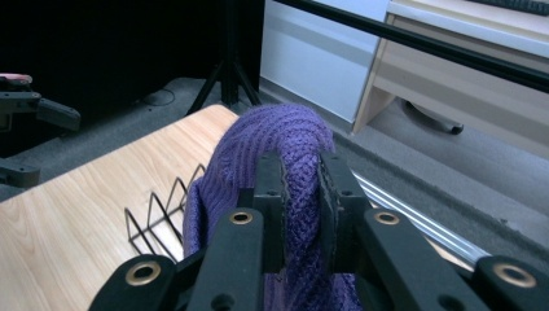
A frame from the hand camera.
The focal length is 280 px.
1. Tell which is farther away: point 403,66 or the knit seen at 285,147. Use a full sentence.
Out of point 403,66 and the knit seen at 285,147, the one further from the camera is point 403,66.
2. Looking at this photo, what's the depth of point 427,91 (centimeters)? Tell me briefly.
Point 427,91 has a depth from the camera of 125.7 cm.
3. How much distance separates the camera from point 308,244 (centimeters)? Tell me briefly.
Measured from the camera, point 308,244 is 9.2 cm away.
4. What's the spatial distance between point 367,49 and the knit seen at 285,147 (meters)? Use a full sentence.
Point 367,49 and the knit seen at 285,147 sit about 1.380 m from each other.
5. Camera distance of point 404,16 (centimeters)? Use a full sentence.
From the viewpoint of this photo, point 404,16 is 115.5 cm away.
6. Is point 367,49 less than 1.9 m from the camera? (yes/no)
Yes
